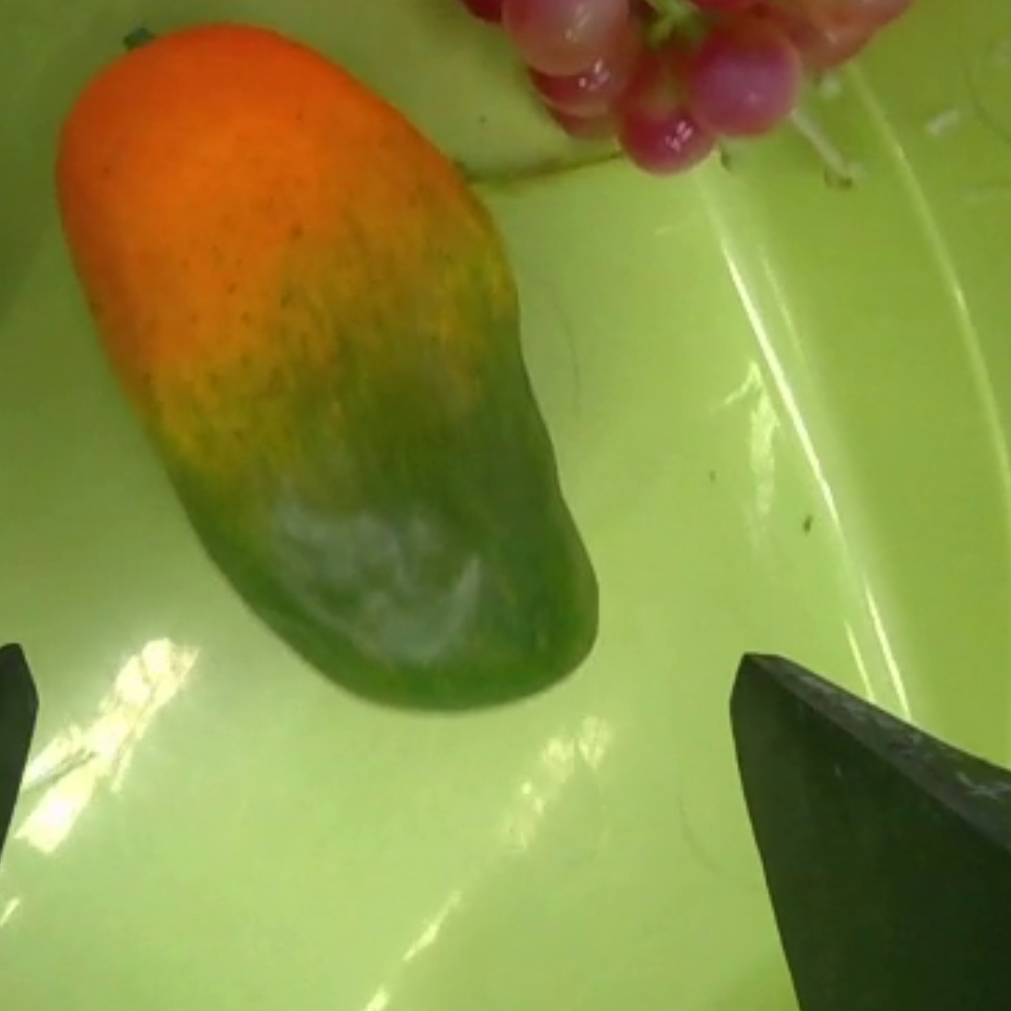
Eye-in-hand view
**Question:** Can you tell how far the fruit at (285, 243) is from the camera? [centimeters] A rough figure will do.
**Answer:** 16 centimeters

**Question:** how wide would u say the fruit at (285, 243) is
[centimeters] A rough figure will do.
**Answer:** 6 centimeters

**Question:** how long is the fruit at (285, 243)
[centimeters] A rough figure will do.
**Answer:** 11 centimeters

